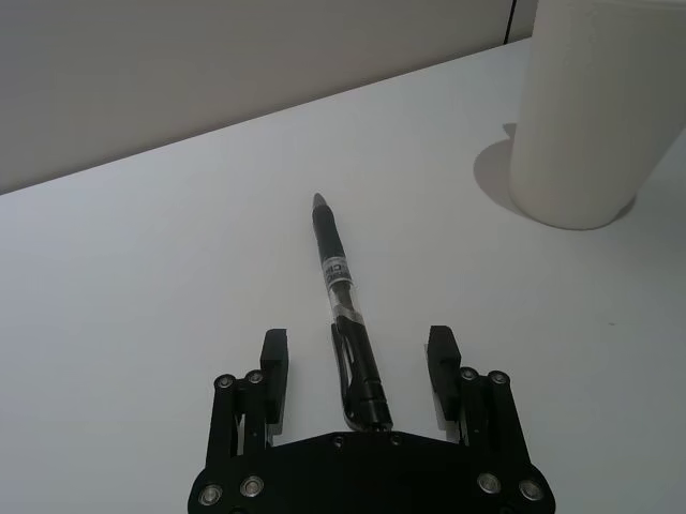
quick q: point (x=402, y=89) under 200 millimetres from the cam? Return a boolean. false
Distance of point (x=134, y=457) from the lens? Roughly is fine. It's 140 millimetres away.
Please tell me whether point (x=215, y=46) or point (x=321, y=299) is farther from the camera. Point (x=215, y=46), it's more distant.
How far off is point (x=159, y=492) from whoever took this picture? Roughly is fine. It's roughly 133 millimetres from the lens.
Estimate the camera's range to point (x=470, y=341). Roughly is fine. Point (x=470, y=341) sits about 168 millimetres away.
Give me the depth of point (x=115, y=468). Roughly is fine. 138 millimetres.
